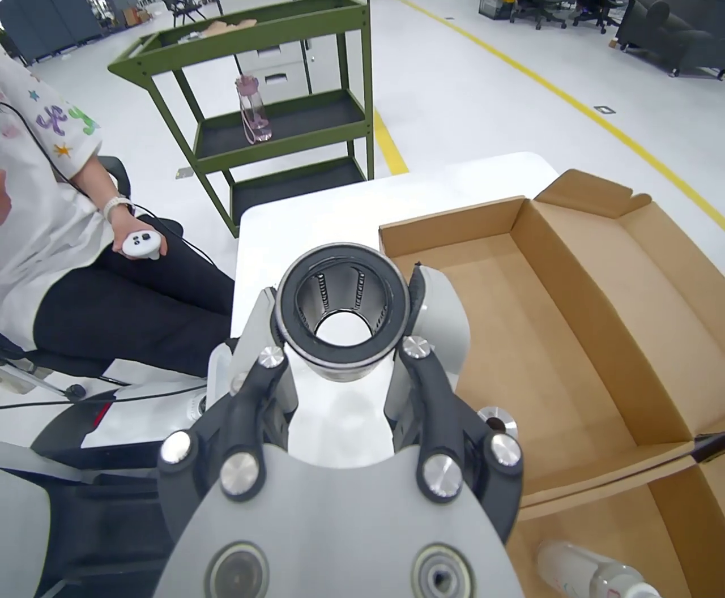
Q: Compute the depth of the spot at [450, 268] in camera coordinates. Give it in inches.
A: 15.4 in
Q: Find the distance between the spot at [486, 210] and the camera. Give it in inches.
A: 14.5 in
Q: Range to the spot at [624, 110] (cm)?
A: 165.5 cm
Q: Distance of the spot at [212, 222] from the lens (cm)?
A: 137.5 cm
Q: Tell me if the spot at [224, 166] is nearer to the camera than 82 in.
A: yes
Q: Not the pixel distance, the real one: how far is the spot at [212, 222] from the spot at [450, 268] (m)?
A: 1.350 m
